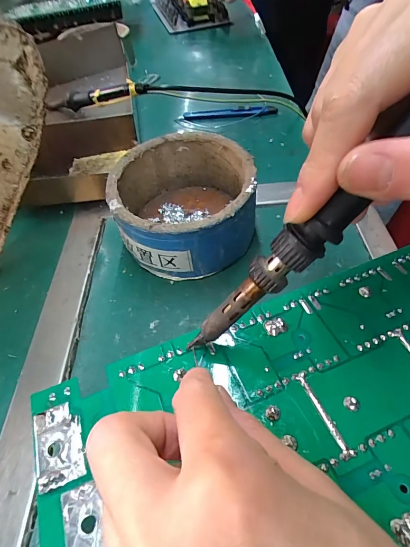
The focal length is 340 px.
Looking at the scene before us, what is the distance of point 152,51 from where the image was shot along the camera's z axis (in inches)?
25.19

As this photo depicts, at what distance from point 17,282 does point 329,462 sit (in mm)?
273

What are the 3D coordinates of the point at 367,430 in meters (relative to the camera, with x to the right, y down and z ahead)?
(0.076, 0.073, 0.159)

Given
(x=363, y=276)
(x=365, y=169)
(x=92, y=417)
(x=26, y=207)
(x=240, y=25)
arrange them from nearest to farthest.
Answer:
(x=365, y=169), (x=92, y=417), (x=363, y=276), (x=26, y=207), (x=240, y=25)

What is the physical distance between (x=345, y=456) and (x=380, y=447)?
0.054ft

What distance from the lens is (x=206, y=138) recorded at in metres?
0.308

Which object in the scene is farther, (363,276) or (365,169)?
(363,276)

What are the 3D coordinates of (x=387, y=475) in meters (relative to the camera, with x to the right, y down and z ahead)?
(0.078, 0.087, 0.148)

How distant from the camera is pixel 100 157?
362 mm

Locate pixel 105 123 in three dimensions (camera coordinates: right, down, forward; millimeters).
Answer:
(-99, -149, 341)

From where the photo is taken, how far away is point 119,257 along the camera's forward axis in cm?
31.8

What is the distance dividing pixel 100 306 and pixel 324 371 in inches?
7.18

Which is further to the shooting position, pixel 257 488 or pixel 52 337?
pixel 52 337

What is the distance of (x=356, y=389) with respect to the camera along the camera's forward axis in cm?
17.2

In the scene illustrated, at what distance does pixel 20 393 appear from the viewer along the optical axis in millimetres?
228

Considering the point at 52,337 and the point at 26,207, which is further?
the point at 26,207

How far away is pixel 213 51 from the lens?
629 mm

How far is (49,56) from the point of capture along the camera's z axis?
54.1 centimetres

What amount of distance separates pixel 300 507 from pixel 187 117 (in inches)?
18.25

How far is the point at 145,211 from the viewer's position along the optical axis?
1.134 ft

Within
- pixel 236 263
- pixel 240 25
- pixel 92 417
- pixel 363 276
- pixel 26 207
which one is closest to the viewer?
pixel 92 417

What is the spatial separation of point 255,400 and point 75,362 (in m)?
0.143

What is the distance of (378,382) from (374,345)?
0.068 ft
